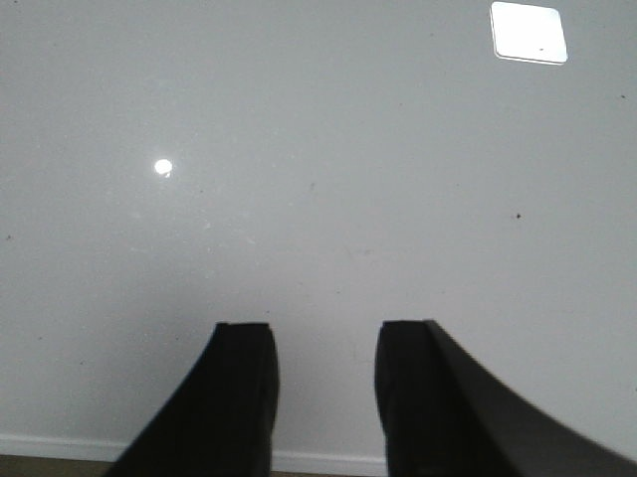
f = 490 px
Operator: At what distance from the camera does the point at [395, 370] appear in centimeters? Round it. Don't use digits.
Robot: nine centimetres
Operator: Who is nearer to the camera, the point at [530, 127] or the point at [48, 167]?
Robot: the point at [48, 167]
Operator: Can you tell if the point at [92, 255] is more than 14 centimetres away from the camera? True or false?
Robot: true
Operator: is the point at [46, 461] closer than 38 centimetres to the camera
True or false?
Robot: true
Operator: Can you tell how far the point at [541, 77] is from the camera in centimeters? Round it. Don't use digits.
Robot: forty-two centimetres
